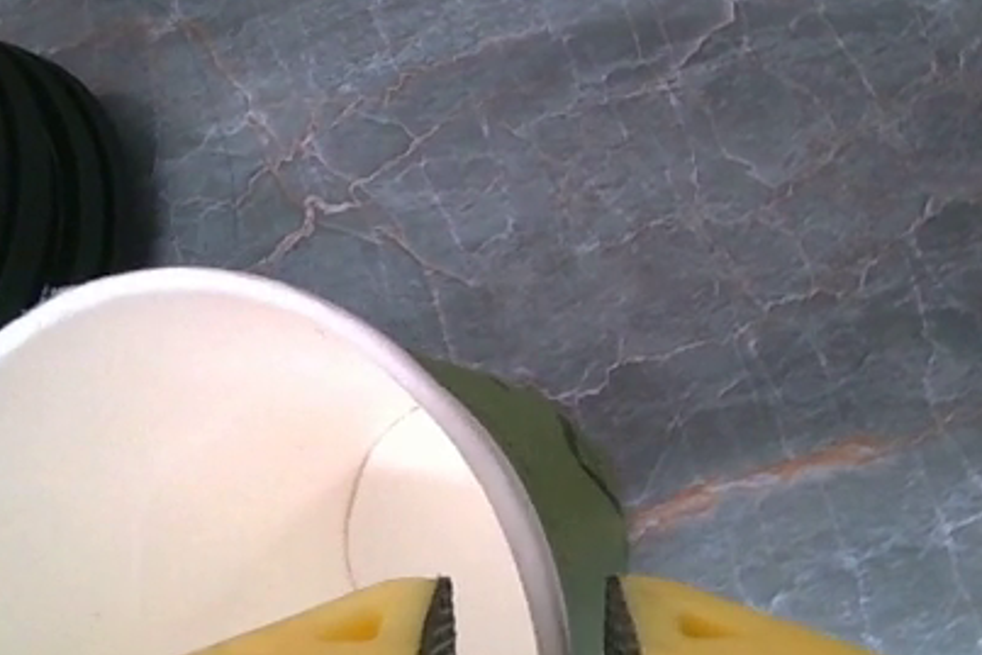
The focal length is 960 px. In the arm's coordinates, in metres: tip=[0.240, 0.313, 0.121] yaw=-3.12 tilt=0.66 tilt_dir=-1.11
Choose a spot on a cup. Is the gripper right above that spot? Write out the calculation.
Cup: pixel (181, 458)
Spot straight below the gripper: (532, 620)
Gap right in the picture ≈ -0.068 m
Gap up in the picture ≈ 0.012 m
Picture right, in the arm's axes = (cos(yaw), sin(yaw)) = (cos(-3.12), sin(-3.12)) = (-1.000, -0.022)
Picture up, in the arm's axes = (-sin(yaw), cos(yaw)) = (0.022, -1.000)
Move = gap right * picture right + gap up * picture up = -0.068 * (-1.000, -0.022) + 0.012 * (0.022, -1.000) = (0.068, -0.011) m
New position = tip + move = (0.240, 0.313) + (0.068, -0.011) = (0.308, 0.302) m
Length of the move = sqrt(0.068^2 + (-0.011)^2) = 0.069 m
Lined up (within 0.02 m)? 0.069 >= 0.02, so no
